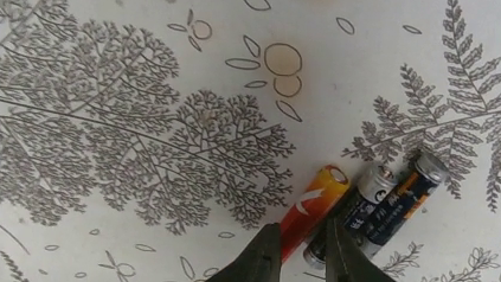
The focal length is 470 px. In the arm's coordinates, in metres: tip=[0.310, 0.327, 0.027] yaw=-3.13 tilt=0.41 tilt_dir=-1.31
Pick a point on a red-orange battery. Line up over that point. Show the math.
Red-orange battery: at (328, 185)
Spot straight below the gripper: (304, 226)
Gap right in the picture ≈ 0.007 m
Gap up in the picture ≈ 0.015 m
Picture right, in the arm's axes = (cos(yaw), sin(yaw)) = (cos(-3.13), sin(-3.13)) = (-1.000, -0.012)
Picture up, in the arm's axes = (-sin(yaw), cos(yaw)) = (0.012, -1.000)
Move = gap right × picture right + gap up × picture up = 0.007 × (-1.000, -0.012) + 0.015 × (0.012, -1.000) = (-0.007, -0.015) m
Target = tip + move = (0.310, 0.327) + (-0.007, -0.015) = (0.303, 0.312) m
Distance to move = √((-0.007)² + (-0.015)²) = 0.017 m
Lined up to begin with (within 0.02 m)? 0.017 < 0.02, so yes
